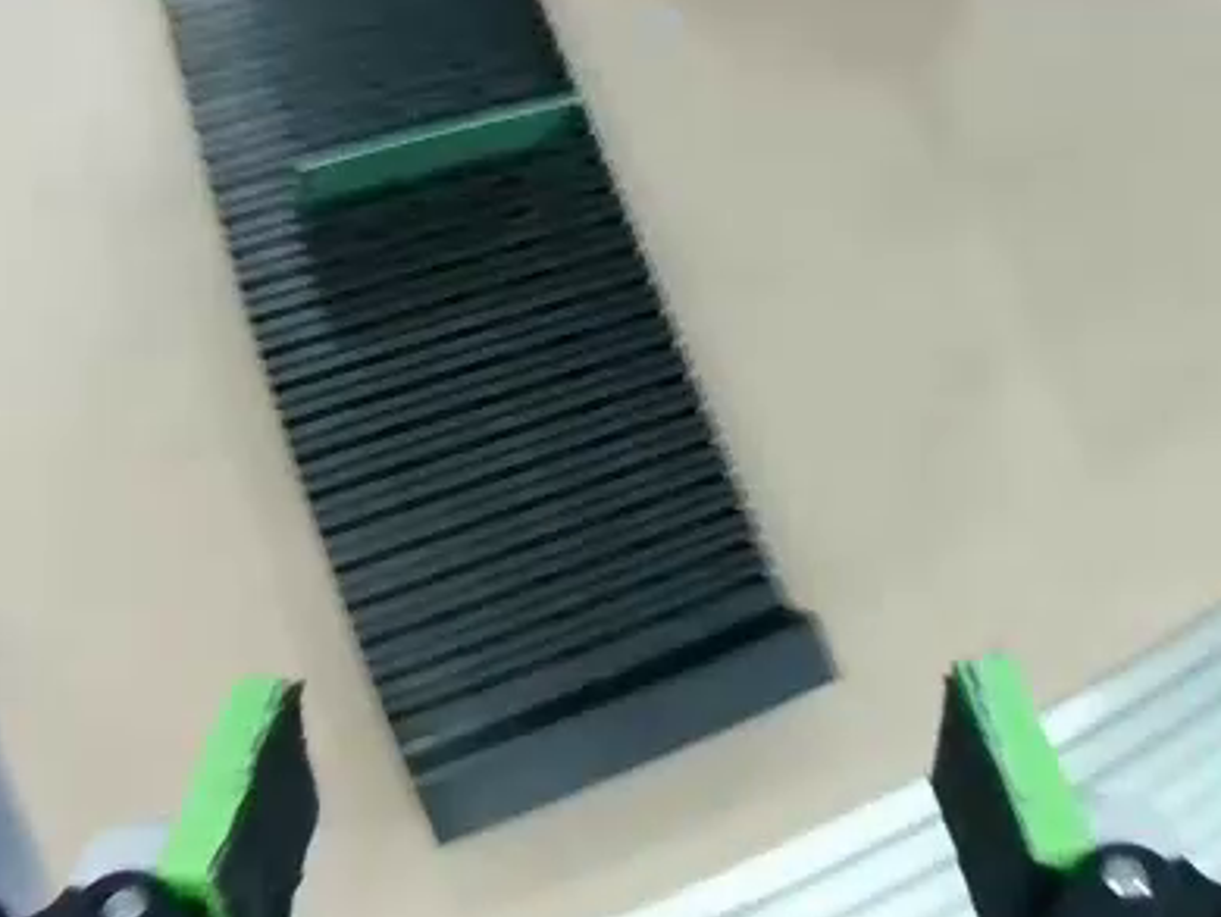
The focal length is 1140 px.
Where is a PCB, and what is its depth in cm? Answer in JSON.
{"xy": [439, 151], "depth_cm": 46.6}
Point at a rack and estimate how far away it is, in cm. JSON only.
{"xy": [461, 283], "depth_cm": 47.4}
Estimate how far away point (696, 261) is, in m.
0.531
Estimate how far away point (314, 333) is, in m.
0.454
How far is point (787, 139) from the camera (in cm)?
56.3
